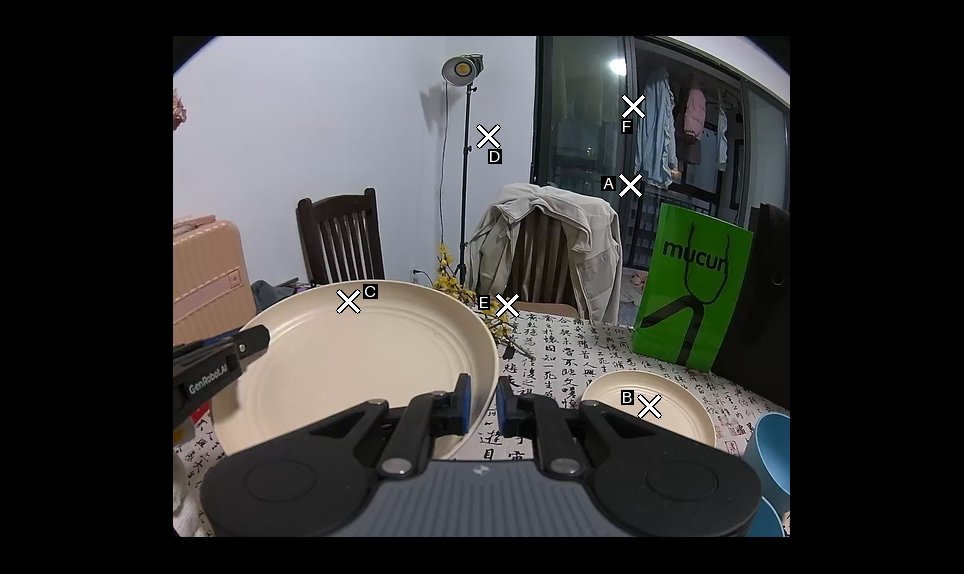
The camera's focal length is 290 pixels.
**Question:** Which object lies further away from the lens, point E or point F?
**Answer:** point F

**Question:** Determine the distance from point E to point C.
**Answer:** approximately 0.96 metres

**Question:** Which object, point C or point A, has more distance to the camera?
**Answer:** point A

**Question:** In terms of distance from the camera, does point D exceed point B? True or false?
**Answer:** true

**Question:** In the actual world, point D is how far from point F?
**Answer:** approximately 1.08 metres

